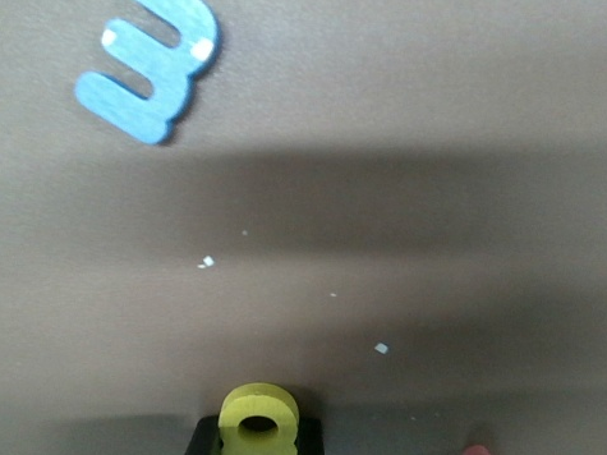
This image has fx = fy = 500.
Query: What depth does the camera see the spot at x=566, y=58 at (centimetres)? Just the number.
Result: 13.3
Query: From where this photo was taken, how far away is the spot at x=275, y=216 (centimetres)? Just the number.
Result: 13.9
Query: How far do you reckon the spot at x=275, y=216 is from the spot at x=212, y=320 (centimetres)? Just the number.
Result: 3.6
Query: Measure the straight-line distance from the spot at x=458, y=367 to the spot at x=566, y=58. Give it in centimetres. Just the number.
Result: 9.1
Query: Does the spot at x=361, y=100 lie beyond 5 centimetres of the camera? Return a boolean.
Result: True
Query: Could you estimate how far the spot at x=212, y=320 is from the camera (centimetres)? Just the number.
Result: 14.5
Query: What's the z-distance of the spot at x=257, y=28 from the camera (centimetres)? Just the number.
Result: 12.8
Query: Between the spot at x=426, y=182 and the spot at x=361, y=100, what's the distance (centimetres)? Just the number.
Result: 2.9
